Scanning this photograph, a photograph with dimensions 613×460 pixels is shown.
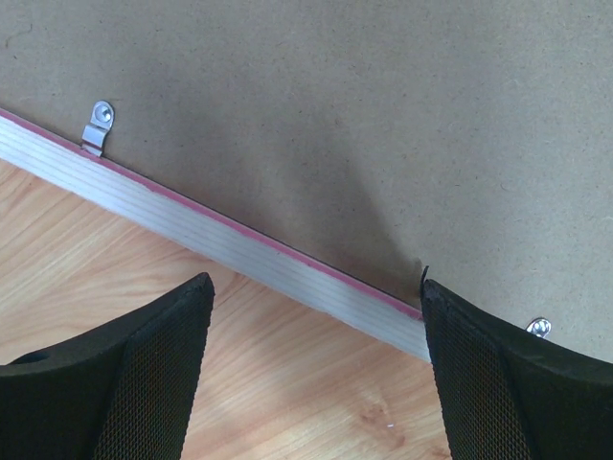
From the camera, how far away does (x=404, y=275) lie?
15.3 cm

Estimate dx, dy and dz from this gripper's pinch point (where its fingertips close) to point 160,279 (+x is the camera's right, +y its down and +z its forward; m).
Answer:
(-0.063, 0.000, 0.022)

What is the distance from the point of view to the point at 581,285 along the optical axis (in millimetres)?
148

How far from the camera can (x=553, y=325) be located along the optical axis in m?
0.153

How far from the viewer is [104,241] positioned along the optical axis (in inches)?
6.63

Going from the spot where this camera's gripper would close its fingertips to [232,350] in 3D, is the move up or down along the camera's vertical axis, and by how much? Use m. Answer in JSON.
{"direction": "down", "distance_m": 0.031}

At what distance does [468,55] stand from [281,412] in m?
0.160

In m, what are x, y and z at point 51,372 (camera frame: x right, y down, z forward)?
(-0.040, 0.022, 0.065)

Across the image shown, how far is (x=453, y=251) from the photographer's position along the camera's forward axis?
0.491ft

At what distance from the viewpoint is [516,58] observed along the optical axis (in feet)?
0.436

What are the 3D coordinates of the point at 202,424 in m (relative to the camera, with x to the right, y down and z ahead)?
(-0.047, 0.088, 0.187)

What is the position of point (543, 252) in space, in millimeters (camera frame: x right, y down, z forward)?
(86, 8, 146)

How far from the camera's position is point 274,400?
18.1 cm

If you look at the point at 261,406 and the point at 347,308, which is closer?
the point at 347,308

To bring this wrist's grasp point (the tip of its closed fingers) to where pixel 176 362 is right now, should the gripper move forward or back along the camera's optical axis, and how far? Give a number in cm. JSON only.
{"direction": "back", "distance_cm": 3.7}

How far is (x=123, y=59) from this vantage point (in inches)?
5.51

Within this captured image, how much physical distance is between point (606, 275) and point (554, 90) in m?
0.069

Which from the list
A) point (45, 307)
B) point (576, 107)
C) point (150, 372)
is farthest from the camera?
point (45, 307)

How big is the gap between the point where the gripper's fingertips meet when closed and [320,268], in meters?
0.006

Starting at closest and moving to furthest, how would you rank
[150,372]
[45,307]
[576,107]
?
[150,372] < [576,107] < [45,307]

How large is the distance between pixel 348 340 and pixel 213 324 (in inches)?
2.24

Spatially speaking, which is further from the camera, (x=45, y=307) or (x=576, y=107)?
(x=45, y=307)

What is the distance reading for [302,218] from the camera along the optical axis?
0.491ft

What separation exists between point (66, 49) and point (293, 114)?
0.079m

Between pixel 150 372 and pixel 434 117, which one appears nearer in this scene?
pixel 150 372

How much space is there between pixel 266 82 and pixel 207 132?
1.05 inches

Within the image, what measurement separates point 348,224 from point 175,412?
81 mm
